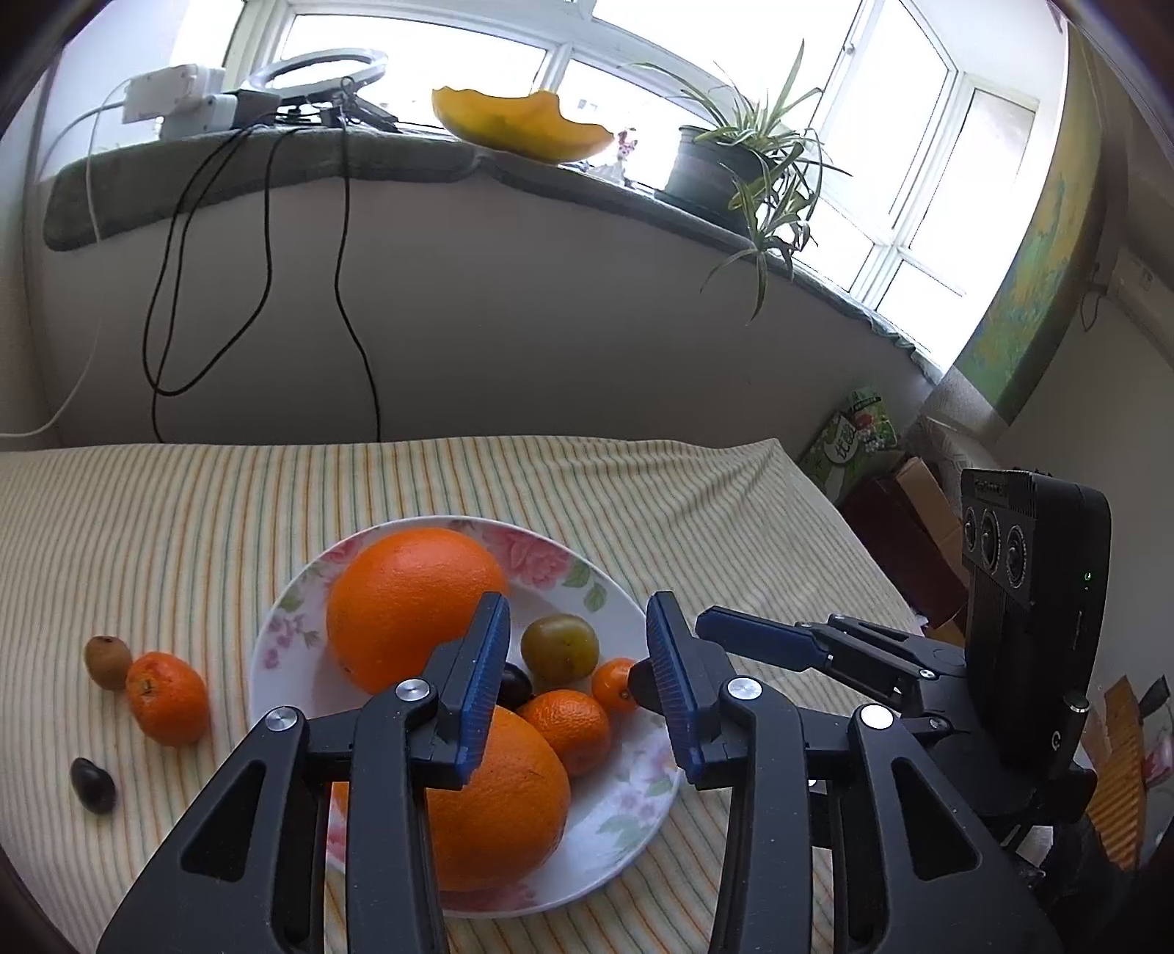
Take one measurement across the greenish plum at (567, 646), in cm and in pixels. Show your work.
True span ≈ 3.3 cm
Edge pixels: (526, 665), (596, 634)
Apparent span = √((596 - 526)² + (665 - 634)²) = 77 px
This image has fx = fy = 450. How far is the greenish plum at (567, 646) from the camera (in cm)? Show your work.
Distance = focal length · true span / apparent span = 450 · 3.3 / 77 = 19.3 cm
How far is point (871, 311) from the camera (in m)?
0.649
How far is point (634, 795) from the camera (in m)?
0.148
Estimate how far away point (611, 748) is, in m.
0.170
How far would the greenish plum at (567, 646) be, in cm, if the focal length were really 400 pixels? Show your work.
Distance = focal length · true span / apparent span = 400 · 3.3 / 77 = 17.1 cm
